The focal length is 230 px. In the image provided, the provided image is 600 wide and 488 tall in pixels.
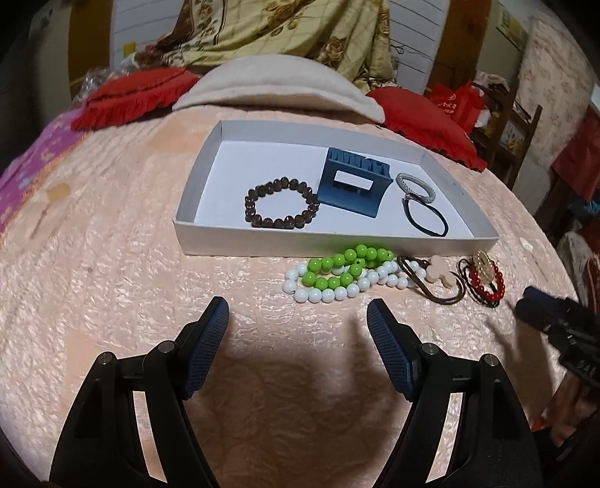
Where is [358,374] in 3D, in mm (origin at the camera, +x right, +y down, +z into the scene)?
(37, 78, 121)

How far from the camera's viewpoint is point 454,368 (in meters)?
0.063

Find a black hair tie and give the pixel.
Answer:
(427, 220)

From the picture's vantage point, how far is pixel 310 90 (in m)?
0.369

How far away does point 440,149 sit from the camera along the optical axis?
1.439 ft

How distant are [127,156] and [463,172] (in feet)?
2.072

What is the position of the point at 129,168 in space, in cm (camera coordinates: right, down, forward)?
(-20.1, -9.3, 21.3)

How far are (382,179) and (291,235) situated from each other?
0.102 metres

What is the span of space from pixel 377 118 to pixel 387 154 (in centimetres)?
13.5

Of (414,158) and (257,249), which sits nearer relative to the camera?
(257,249)

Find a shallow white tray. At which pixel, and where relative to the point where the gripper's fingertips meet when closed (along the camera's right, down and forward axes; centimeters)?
[195,231], offset (-6.7, -4.5, 1.2)

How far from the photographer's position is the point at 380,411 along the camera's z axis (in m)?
0.105

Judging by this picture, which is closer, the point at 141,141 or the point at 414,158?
the point at 141,141

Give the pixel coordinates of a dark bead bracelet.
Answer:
(281, 204)

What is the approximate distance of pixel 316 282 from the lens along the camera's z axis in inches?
6.17

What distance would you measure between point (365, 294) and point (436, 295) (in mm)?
72

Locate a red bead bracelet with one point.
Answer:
(491,285)

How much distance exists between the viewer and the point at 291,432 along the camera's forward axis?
0.309 ft

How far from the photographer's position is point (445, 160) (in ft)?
1.405

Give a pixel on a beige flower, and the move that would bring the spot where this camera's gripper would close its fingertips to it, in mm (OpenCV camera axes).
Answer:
(438, 270), offset (129, -12, 52)

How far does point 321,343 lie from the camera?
133 millimetres

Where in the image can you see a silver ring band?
[416,187]

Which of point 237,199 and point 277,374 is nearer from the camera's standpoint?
point 277,374
